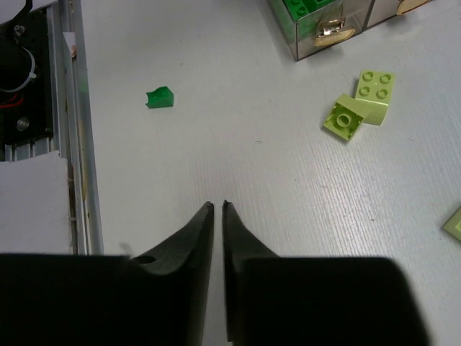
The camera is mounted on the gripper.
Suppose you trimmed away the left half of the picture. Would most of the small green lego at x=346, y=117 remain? Yes
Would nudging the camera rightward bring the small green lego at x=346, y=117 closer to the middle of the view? Yes
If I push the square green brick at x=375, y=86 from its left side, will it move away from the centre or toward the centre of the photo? Away from the centre
